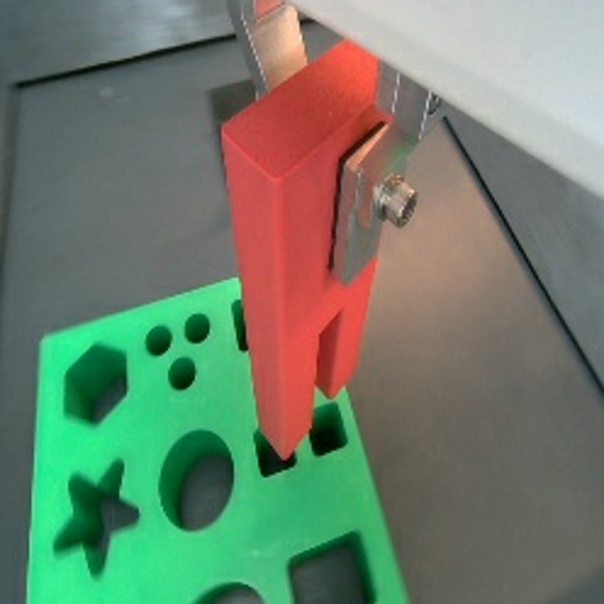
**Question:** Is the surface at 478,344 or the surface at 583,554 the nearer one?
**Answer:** the surface at 583,554

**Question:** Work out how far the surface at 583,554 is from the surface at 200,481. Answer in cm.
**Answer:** around 30.4 cm

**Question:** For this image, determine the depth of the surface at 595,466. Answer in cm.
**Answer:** around 32.1 cm

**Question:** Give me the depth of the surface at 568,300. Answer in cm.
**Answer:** around 37.4 cm

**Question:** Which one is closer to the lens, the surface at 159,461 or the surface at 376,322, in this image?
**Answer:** the surface at 159,461

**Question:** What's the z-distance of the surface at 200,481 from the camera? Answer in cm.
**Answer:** around 31.0 cm

